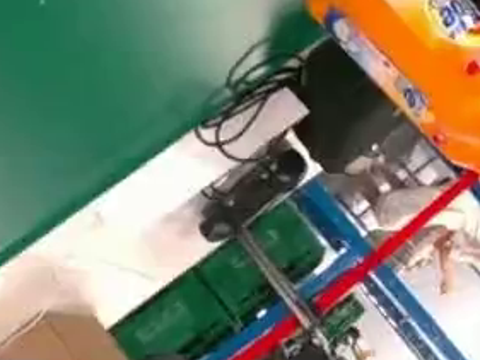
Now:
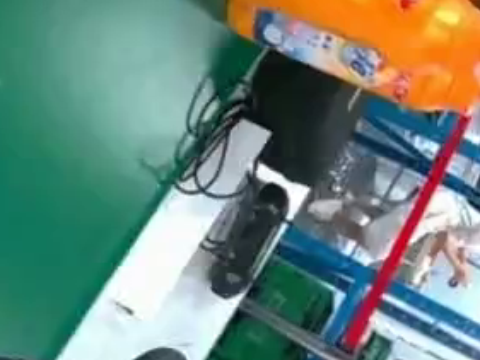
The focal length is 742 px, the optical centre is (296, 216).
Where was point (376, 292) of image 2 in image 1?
[365, 267]
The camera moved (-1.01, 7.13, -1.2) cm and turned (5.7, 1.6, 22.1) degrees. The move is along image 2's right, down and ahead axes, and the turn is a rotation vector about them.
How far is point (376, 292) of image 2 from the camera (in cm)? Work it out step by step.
Same point in image 1: (365, 267)
Lens distortion: small
With the camera's turn undone = (365, 267) rotated by (-5.7, -1.6, -22.1) degrees = (374, 314)
Parallax in y = 314 − 292 = 22 px
Pixels from centre = 314 − 216 = 98 px
Depth = (focal length × move down − pixels from centre × move ahead) / parallax = (742 × 7.13 − 98 × (-1.2)) / 22 = (5290.46 − (-117.6)) / 22 = 5408.06 / 22 = 245.8 cm
